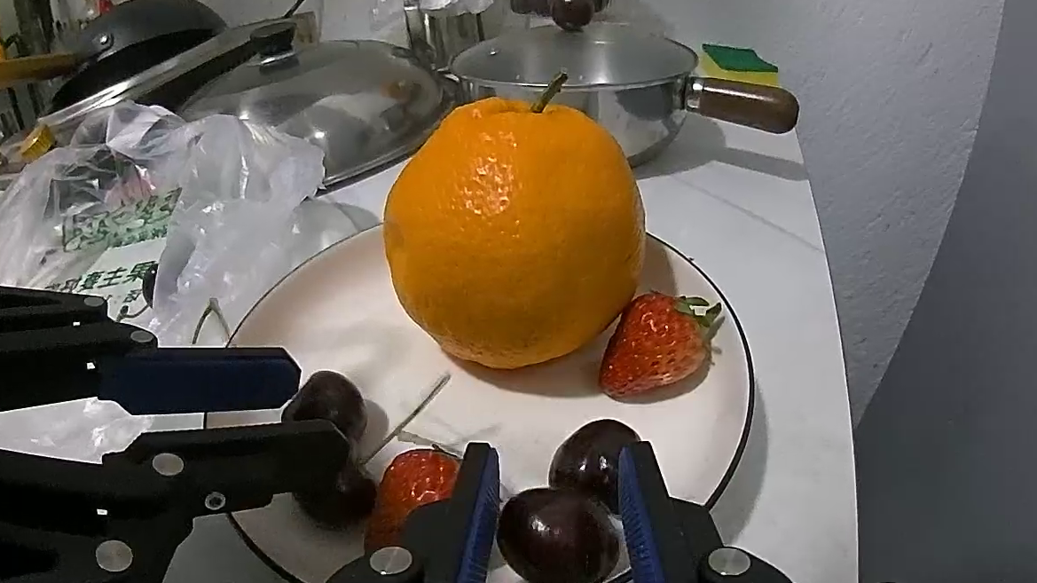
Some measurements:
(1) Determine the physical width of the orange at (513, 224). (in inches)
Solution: 3.3 in
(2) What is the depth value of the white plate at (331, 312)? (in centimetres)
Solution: 22.1 cm
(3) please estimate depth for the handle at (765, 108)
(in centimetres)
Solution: 29.9 cm
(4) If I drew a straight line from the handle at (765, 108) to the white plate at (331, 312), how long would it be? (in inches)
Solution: 10.5 in
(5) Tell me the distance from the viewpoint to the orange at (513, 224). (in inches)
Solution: 5.9 in
